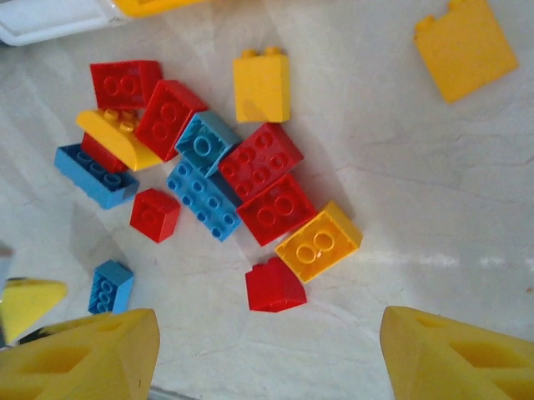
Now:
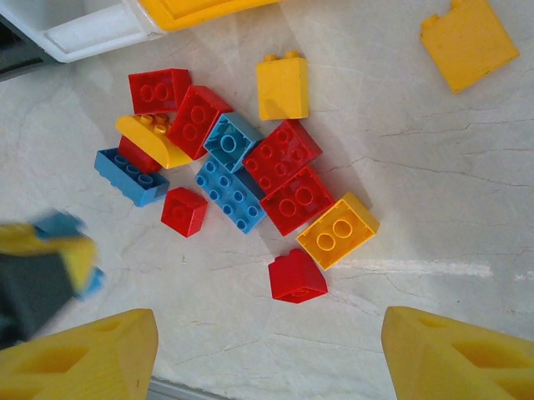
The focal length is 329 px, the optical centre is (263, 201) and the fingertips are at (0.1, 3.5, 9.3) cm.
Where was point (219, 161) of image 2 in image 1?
[193, 164]
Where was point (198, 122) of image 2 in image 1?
[169, 120]
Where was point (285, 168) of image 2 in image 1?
[264, 175]
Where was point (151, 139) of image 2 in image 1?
[116, 138]
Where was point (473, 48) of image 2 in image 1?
[470, 56]
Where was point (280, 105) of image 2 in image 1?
[259, 106]
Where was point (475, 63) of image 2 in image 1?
[471, 72]
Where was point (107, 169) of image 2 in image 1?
[68, 167]
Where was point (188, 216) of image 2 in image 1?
[159, 220]
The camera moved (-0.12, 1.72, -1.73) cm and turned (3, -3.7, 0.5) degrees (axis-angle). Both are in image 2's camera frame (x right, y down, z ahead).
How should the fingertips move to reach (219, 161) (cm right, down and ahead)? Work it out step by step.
In image 1: (193, 164)
Lens distortion: small
Without the rotation = (193, 164) rotated by (-3, 3.7, -0.5) degrees = (215, 182)
Parallax in y = 182 - 161 = 21 px
Pixels from centre = 182 - 201 = -19 px
Depth = (focal length * move down - pixels from centre * move ahead) / parallax = (329 * 1.72 - (-19) * (-1.73)) / 21 = (565.88 - 32.87) / 21 = 533.01 / 21 = 25.4 cm
Right of the camera = (x - centre x) * depth / focal length = (219 - 263) * 25.4 / 329 = -3.4 cm
Down from the camera = (y - centre y) * depth / focal length = (161 - 201) * 25.4 / 329 = -3.1 cm
Offset = (right, down, depth) - fingertips = (-3.4, -3.1, 25.4) - (0.1, 3.5, 9.3) = (-3.5, -6.6, 16.1) cm
Between the fingers? no
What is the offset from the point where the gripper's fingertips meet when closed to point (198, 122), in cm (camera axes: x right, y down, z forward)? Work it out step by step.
In image 1: (169, 120)
Lens distortion: small
Without the rotation = (169, 120) rotated by (-3, 3.7, -0.5) degrees = (192, 140)
Parallax in y = 140 - 122 = 18 px
Pixels from centre = 140 - 201 = -61 px
Depth = (focal length * move down - pixels from centre * move ahead) / parallax = (329 * 1.72 - (-61) * (-1.73)) / 18 = (565.88 - 105.53) / 18 = 460.35 / 18 = 25.6 cm
Right of the camera = (x - centre x) * depth / focal length = (198 - 263) * 25.6 / 329 = -5.1 cm
Down from the camera = (y - centre y) * depth / focal length = (122 - 201) * 25.6 / 329 = -6.1 cm
Offset = (right, down, depth) - fingertips = (-5.1, -6.1, 25.6) - (0.1, 3.5, 9.3) = (-5.2, -9.6, 16.3) cm
Between the fingers? no
